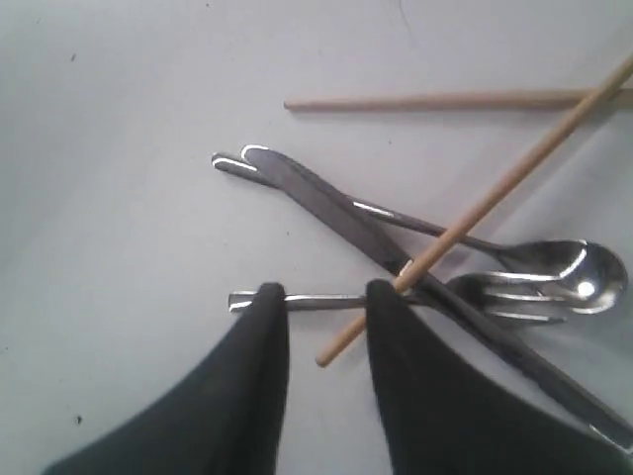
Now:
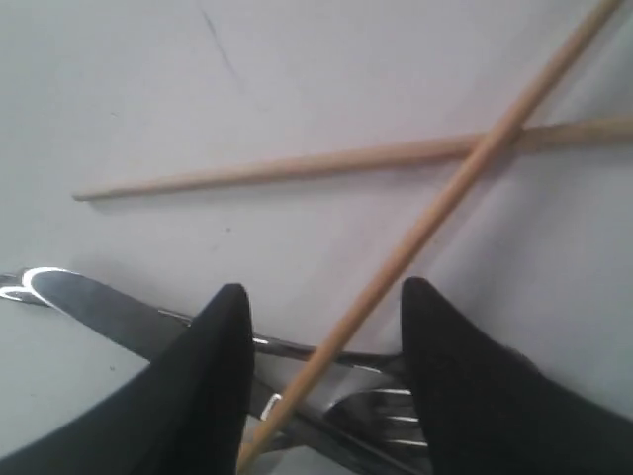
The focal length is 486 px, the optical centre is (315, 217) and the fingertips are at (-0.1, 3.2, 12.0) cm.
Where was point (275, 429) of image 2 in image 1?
[407, 285]
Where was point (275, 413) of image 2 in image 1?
[408, 272]
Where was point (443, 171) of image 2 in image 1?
[558, 118]
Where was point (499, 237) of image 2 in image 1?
[594, 171]
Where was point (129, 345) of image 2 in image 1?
[311, 210]
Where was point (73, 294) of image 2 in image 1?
[274, 167]
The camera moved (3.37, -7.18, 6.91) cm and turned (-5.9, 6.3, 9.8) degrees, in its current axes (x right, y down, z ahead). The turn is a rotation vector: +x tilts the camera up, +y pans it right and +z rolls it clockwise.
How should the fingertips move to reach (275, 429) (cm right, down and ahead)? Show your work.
Match in image 1: (407, 285)
Lens distortion: small
With the camera's turn undone = (407, 285) rotated by (5.9, -6.3, -9.8) degrees = (358, 222)
Parallax in y = 222 - 429 = -207 px
Pixels from centre = 222 - 217 = 5 px
Depth = (focal length * move down - pixels from centre * move ahead) / parallax = (486 * (-7.18) - 5 * 6.91) / (-207) = (-3489.48 - 34.55) / (-207) = -3524.03 / (-207) = 17.0 cm
Right of the camera = (x - centre x) * depth / focal length = (275 - 315) * 17.0 / 486 = -1.4 cm
Down from the camera = (y - centre y) * depth / focal length = (429 - 217) * 17.0 / 486 = 7.4 cm
Offset = (right, down, depth) - fingertips = (-1.4, 7.4, 17.0) - (-0.1, 3.2, 12.0) = (-1.3, 4.2, 5.0) cm
If I closed now, would that point be between the fingertips? no
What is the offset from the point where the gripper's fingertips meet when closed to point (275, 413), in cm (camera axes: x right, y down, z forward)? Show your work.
Match in image 1: (408, 272)
Lens distortion: small
With the camera's turn undone = (408, 272) rotated by (5.9, -6.3, -9.8) degrees = (357, 210)
Parallax in y = 210 - 413 = -203 px
Pixels from centre = 210 - 217 = -7 px
Depth = (focal length * move down - pixels from centre * move ahead) / parallax = (486 * (-7.18) - (-7) * 6.91) / (-203) = (-3489.48 - (-48.37)) / (-203) = -3441.11 / (-203) = 17.0 cm
Right of the camera = (x - centre x) * depth / focal length = (275 - 315) * 17.0 / 486 = -1.4 cm
Down from the camera = (y - centre y) * depth / focal length = (413 - 217) * 17.0 / 486 = 6.9 cm
Offset = (right, down, depth) - fingertips = (-1.4, 6.9, 17.0) - (-0.1, 3.2, 12.0) = (-1.3, 3.7, 5.0) cm
If I closed now, would that point be between the fingertips? no
